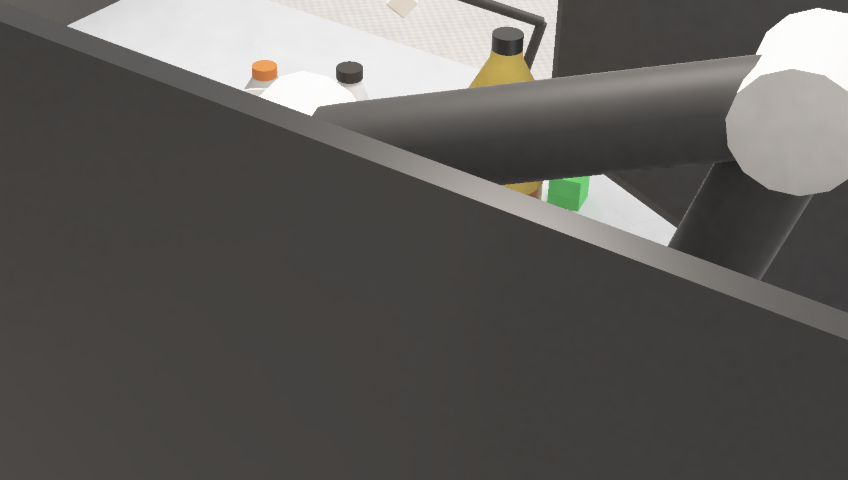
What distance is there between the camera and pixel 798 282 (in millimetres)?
1367

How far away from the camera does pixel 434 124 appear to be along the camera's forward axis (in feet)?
3.328

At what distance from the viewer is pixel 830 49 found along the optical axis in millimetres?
964

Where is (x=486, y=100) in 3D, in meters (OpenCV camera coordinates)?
(0.042, -0.094, 1.014)

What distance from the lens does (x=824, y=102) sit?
3.094 ft

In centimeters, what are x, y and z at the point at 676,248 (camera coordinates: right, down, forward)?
(18.1, 0.6, 107.6)

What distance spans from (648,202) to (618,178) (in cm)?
5.0

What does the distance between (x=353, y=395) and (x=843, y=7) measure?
0.583 m

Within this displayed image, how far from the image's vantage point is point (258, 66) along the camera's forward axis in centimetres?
178.3

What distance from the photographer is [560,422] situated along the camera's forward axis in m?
0.803

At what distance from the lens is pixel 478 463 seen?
856 millimetres

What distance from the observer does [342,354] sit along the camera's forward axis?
88.1cm

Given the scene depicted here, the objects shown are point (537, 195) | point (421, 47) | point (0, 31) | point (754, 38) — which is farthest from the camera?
point (421, 47)

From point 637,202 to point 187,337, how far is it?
0.896 m

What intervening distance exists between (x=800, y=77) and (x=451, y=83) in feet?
3.528

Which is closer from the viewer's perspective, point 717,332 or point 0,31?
point 717,332

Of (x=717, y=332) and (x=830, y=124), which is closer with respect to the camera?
(x=717, y=332)

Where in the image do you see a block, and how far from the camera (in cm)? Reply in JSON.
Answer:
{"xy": [568, 192], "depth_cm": 172.6}
